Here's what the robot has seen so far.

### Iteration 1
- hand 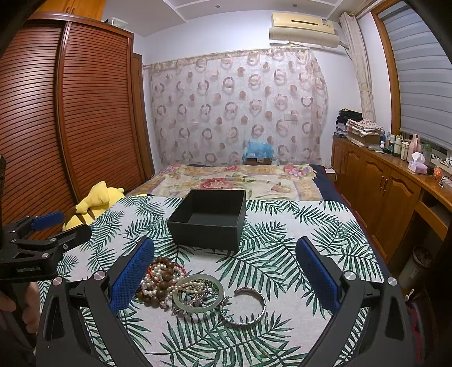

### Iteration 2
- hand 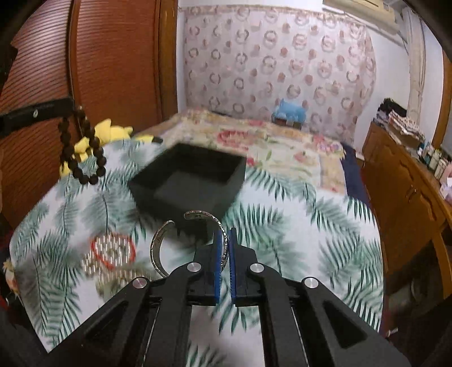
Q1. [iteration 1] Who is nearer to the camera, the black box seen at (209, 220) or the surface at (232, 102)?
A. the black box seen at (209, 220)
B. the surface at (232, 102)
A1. A

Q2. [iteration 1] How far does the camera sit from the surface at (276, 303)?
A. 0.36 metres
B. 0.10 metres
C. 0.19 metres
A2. C

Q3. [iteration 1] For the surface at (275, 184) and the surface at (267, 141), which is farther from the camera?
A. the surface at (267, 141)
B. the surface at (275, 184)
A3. A

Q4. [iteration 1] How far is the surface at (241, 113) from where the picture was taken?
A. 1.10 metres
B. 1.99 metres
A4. B

